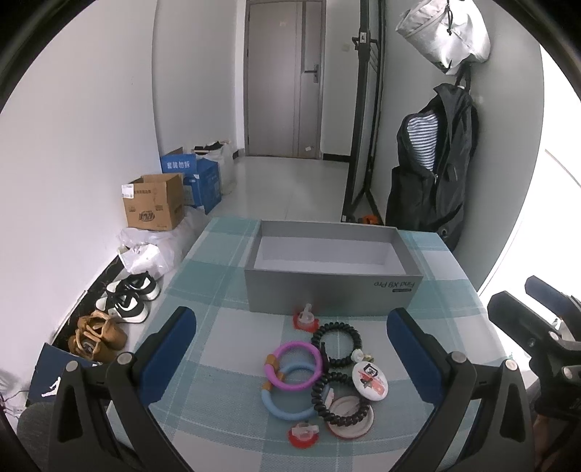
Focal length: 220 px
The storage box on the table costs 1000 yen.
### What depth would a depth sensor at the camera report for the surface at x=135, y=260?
Roughly 78.4 cm from the viewpoint.

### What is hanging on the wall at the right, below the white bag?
It is a backpack.

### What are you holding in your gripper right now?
Nothing, your gripper is open and empty.

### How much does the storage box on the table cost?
1000 yen

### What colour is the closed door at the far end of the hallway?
The door is grey.

